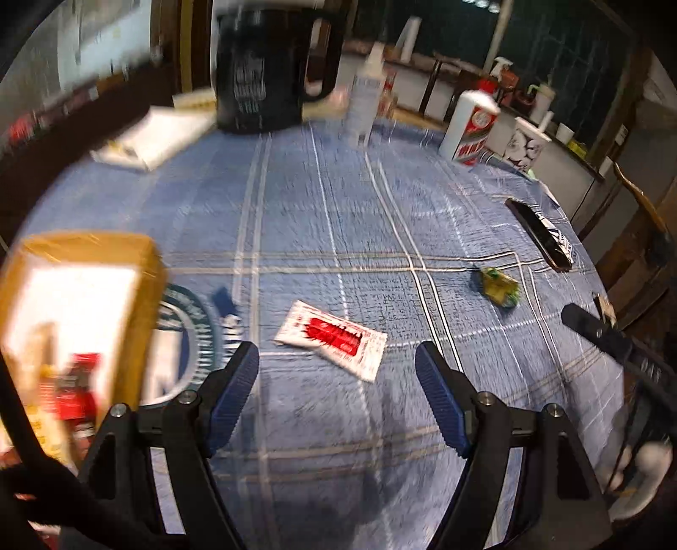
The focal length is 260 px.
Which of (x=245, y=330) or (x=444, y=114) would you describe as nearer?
(x=245, y=330)

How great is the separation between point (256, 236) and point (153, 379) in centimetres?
15.0

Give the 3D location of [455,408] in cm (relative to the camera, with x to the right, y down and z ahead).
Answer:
(3.8, 4.1, 6.9)

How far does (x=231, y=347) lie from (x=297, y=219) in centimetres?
13.8

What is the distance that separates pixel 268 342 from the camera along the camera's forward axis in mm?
171

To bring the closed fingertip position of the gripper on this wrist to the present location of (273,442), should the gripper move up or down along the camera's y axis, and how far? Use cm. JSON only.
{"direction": "down", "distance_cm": 6.4}

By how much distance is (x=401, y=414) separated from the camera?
0.506ft

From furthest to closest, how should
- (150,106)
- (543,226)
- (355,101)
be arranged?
(150,106) → (543,226) → (355,101)

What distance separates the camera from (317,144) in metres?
0.357

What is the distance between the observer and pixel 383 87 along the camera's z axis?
0.958 ft

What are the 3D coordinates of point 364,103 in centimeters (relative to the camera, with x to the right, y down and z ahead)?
(4.1, -24.9, 30.7)

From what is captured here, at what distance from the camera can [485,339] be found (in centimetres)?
19.9

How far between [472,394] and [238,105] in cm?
42.4

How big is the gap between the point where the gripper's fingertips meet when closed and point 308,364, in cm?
4.6

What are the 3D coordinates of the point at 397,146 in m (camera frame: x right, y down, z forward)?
(0.107, -0.229, 0.400)

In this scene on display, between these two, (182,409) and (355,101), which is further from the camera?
(355,101)

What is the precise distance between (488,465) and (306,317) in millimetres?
146

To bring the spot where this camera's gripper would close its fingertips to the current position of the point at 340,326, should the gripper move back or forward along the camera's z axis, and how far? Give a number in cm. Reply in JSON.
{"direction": "forward", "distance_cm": 4.6}

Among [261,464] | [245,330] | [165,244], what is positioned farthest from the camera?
[165,244]

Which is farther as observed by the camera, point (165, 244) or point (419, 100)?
point (419, 100)

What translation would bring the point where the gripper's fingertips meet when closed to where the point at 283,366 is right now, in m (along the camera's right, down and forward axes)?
(-0.034, 0.023, 0.032)

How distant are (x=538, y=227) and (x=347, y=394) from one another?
42.2 centimetres

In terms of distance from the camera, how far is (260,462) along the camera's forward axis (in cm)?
12.2

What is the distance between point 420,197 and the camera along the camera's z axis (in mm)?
307

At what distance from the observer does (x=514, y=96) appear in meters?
0.859

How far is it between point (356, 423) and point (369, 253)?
0.481 ft

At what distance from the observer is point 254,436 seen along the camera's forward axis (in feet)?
0.431
